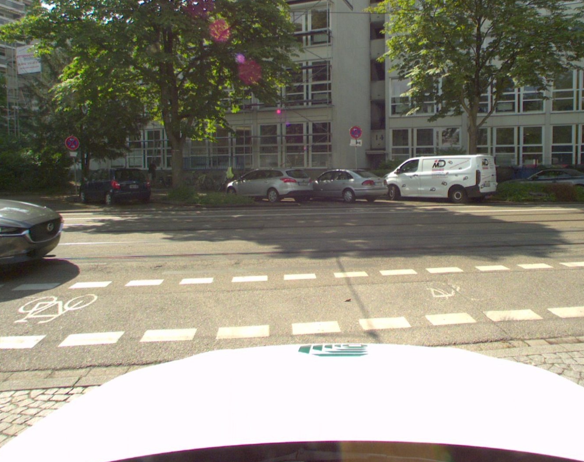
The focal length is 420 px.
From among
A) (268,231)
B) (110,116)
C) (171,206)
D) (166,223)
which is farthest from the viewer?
(110,116)

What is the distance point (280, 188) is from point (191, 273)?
434 inches

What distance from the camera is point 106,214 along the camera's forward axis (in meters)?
14.8

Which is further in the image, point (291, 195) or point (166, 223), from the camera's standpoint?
point (291, 195)

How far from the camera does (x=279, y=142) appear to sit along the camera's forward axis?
2686cm

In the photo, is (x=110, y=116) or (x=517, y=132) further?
(x=517, y=132)

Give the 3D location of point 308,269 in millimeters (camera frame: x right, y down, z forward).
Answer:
(270, 556, 6508)

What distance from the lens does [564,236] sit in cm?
840

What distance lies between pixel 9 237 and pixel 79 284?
67.3 inches

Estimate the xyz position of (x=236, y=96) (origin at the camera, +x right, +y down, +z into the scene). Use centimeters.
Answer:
(-293, -723, 2284)

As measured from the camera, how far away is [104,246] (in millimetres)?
8606

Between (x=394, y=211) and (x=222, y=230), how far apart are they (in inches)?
235

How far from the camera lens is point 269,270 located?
6506 millimetres

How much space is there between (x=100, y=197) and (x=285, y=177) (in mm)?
7452

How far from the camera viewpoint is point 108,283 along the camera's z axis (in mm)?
6121

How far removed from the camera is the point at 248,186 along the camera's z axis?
1851 cm

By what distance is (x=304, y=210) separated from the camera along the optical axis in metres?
14.6

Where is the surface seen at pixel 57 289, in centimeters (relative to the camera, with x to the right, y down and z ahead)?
(-298, 71, 585)

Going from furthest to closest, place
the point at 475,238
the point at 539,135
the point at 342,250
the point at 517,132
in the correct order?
the point at 539,135 > the point at 517,132 > the point at 475,238 > the point at 342,250

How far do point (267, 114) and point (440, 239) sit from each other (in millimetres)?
20421

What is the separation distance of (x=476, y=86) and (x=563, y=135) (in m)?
18.0

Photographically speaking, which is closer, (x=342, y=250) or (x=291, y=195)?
(x=342, y=250)

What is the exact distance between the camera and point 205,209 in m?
15.9
